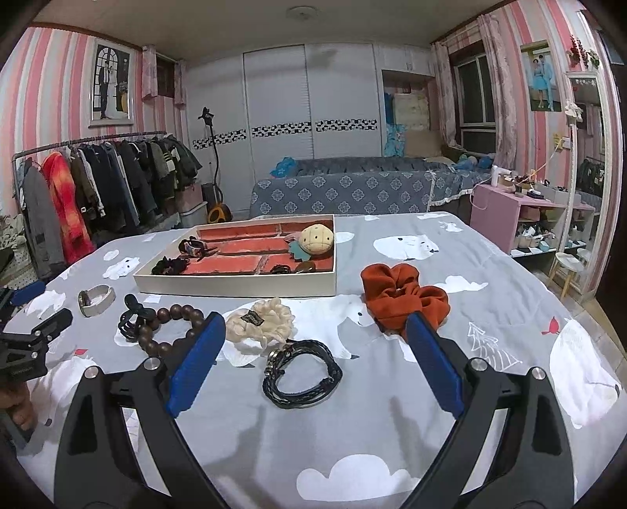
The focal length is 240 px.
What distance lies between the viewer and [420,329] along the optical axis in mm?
91

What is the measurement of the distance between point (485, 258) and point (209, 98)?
3966 millimetres

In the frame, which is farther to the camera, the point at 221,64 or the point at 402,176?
the point at 221,64

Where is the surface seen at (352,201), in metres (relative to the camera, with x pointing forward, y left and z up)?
(1.597, -0.265, 0.322)

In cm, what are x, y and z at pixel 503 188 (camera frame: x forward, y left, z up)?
(130.2, -137.1, 43.7)

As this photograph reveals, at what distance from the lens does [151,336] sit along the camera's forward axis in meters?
0.23

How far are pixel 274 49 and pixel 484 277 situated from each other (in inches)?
153.19

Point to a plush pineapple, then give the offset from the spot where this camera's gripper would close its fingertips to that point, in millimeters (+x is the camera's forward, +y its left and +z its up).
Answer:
(316, 236), offset (257, -5, 57)

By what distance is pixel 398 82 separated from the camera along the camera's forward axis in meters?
2.98

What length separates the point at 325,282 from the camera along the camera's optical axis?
0.29 m

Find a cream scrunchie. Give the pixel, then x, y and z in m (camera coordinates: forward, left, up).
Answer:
(263, 319), at (0.249, 0.054, -0.076)

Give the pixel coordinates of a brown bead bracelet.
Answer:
(173, 327)

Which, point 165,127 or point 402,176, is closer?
point 402,176

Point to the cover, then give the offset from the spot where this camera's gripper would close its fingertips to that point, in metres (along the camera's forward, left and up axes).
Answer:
[353, 431], offset (0.006, -0.027, -0.093)

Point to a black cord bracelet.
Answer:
(302, 370)

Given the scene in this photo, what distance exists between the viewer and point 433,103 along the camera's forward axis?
2917 mm

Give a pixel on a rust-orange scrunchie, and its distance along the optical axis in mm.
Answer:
(404, 298), 222 mm

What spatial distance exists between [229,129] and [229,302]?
3.61 meters

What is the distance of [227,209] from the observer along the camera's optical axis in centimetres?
327.5

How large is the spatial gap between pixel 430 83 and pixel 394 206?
2.91 meters

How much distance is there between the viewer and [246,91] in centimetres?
292.8

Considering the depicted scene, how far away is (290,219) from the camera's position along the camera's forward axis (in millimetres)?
518

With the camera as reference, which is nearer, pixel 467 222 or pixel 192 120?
pixel 467 222
